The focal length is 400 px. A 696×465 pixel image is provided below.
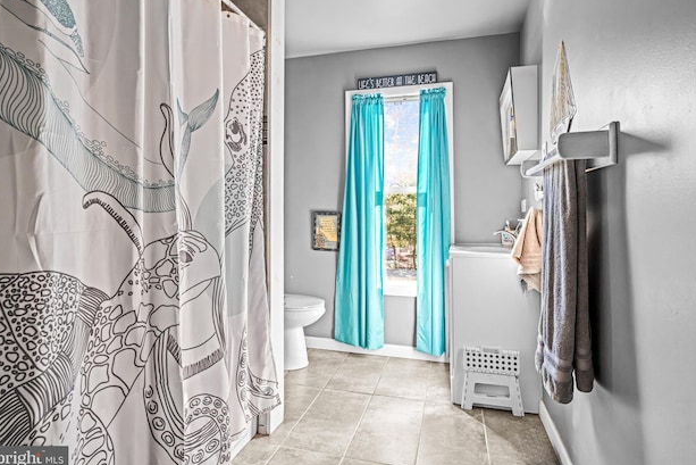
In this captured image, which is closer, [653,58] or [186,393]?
[653,58]

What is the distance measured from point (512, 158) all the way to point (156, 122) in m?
2.20

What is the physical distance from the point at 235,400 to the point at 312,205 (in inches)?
82.2

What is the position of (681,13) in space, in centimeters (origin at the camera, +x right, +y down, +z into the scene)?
(71, -47, 83)

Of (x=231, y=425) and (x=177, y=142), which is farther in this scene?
(x=231, y=425)

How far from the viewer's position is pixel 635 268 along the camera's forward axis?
1068 mm

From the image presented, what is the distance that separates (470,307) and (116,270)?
6.20 feet

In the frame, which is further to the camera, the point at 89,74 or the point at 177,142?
the point at 177,142

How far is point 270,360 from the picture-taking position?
1.79 m

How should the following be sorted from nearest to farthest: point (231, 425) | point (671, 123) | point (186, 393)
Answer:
1. point (671, 123)
2. point (186, 393)
3. point (231, 425)

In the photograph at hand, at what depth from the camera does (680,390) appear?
848mm

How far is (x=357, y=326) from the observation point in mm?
3262

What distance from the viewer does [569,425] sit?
5.50ft

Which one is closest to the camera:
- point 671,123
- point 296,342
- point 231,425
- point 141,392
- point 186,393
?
point 671,123

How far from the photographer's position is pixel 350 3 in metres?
2.62

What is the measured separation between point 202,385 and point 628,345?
4.31 feet

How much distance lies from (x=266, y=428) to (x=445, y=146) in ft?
7.50

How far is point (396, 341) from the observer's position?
10.7ft

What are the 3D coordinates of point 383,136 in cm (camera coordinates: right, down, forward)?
(29, -79, 326)

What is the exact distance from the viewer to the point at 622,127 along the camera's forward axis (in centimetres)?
115

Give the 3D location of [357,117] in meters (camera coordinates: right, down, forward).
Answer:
(0.08, -0.95, 3.28)

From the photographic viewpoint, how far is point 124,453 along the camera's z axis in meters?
1.09

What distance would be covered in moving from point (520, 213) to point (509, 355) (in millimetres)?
1127
